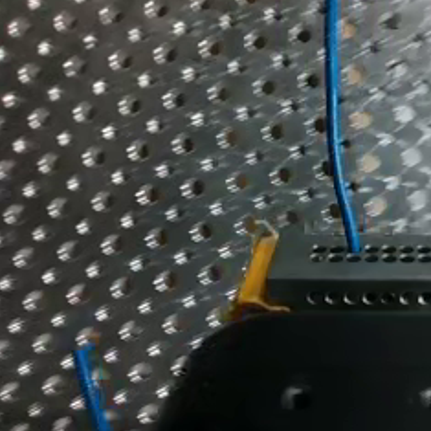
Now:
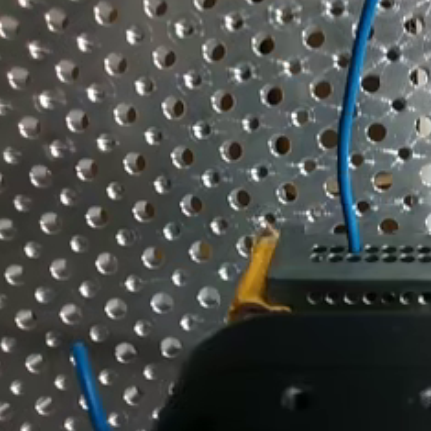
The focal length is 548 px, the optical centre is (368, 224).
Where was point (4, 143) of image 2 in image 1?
out of view
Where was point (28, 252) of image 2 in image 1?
out of view
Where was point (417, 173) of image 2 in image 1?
hidden
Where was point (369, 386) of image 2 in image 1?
on the gripper
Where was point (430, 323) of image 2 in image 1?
on the gripper
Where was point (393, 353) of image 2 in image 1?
on the gripper
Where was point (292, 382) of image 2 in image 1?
on the gripper
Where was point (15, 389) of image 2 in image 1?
out of view
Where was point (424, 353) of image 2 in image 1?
on the gripper
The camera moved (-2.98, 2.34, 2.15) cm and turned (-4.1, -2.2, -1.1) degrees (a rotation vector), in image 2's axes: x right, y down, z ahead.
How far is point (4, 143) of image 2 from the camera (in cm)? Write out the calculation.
In image 1: out of view, so can't triangulate
Depth ≈ 23.1 cm
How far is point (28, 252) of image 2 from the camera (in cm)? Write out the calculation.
In image 1: out of view, so can't triangulate
Depth ≈ 23.9 cm
